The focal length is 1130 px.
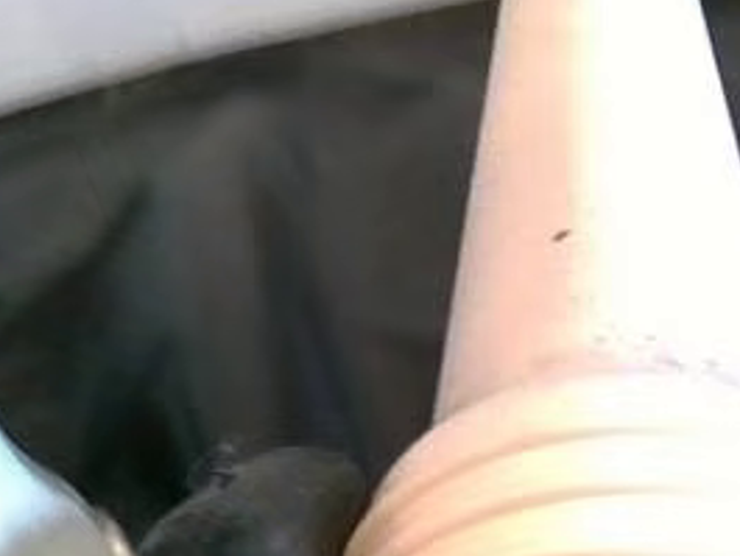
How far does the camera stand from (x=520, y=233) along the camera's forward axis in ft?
0.327

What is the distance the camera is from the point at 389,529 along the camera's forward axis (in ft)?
0.244

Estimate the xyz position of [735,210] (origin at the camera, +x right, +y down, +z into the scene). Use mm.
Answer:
(34, -6, 103)

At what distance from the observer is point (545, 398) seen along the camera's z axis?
7.3 centimetres

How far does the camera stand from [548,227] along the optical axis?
0.098 metres

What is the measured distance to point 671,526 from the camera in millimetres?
63

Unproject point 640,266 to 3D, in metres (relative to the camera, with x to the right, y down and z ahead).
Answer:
(0.023, -0.001, 0.093)

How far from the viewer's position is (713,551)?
0.062 m

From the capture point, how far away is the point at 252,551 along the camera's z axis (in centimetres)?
7.2

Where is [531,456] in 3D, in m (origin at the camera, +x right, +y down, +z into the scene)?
(0.010, 0.011, 0.069)

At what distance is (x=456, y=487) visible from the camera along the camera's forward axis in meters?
0.071

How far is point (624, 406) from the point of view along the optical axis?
0.071 m
